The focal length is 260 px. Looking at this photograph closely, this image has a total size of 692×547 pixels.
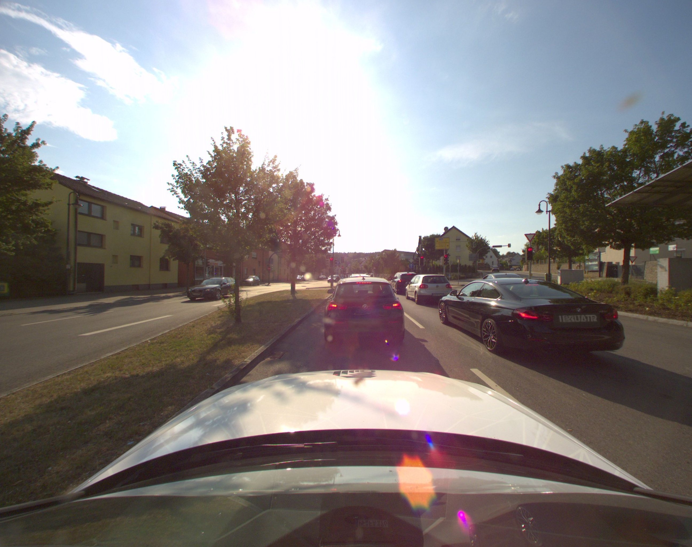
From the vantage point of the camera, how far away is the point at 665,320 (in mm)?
7383

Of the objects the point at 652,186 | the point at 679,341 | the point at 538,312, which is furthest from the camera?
the point at 652,186

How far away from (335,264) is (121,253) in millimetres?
20567

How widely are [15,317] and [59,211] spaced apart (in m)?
11.7

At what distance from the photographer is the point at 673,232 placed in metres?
12.1

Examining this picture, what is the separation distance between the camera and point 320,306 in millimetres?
12115

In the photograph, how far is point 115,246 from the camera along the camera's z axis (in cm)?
2089

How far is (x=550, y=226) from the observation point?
19.5 m

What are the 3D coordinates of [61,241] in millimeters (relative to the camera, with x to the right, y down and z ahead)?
(-19637, -2043, 17588)

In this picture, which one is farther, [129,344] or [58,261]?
[58,261]

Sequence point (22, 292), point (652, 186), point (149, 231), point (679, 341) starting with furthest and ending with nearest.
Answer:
1. point (149, 231)
2. point (22, 292)
3. point (652, 186)
4. point (679, 341)

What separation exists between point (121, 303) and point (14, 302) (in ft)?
15.8

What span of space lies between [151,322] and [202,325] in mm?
2748

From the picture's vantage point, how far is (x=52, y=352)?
5183 mm

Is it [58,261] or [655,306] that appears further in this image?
[58,261]

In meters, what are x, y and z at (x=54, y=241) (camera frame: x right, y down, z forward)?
(-19.46, -2.01, 16.97)

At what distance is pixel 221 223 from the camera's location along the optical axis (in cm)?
675

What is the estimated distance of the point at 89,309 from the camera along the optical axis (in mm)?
12154

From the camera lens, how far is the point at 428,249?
52973 mm

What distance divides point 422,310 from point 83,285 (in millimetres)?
23850

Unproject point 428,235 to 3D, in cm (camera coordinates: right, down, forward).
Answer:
(1628, -757, 5451)

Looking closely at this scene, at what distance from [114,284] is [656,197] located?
33.0 m

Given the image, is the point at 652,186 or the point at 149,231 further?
the point at 149,231
